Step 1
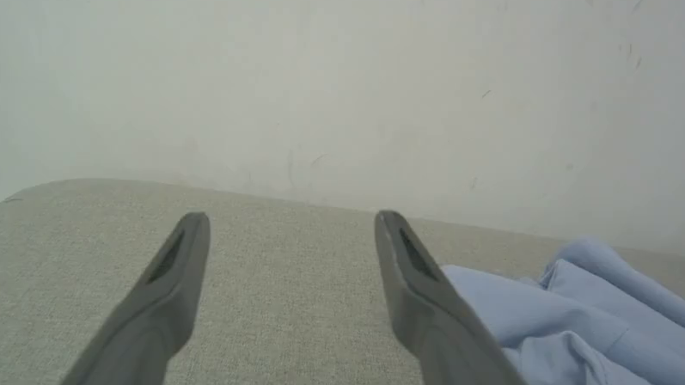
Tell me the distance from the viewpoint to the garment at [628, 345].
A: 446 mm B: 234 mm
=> B
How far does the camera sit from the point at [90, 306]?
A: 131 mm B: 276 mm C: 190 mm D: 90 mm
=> B
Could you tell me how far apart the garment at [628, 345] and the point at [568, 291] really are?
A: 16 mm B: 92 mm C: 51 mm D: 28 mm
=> C
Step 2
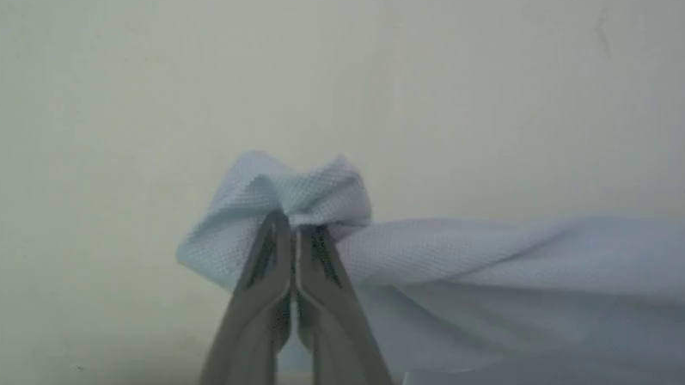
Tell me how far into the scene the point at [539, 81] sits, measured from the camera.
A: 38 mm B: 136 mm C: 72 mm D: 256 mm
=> D
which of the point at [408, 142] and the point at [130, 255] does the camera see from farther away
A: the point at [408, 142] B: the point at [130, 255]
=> B
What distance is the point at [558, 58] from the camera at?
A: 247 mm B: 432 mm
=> A
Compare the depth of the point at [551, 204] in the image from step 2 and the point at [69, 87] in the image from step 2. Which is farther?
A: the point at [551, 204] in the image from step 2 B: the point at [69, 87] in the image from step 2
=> A
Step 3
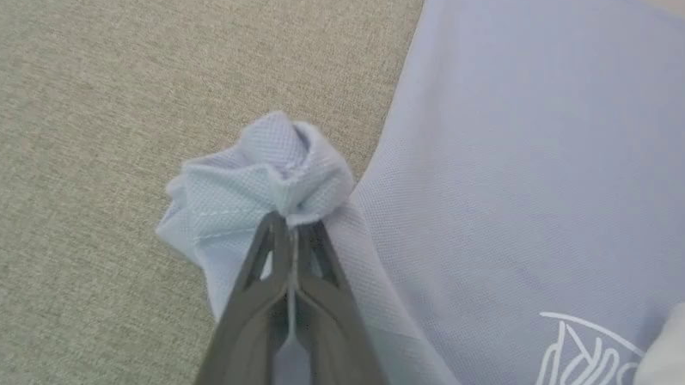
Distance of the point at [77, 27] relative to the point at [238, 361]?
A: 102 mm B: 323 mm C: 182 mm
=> C
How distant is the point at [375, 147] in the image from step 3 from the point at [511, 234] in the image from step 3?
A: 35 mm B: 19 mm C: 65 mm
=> C
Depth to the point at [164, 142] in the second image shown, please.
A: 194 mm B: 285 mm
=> B
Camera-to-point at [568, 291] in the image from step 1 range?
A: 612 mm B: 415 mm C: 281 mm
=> C
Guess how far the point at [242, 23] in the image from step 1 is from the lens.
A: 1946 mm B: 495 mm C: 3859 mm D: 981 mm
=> B
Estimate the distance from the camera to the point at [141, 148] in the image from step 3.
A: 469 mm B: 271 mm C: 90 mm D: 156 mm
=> D
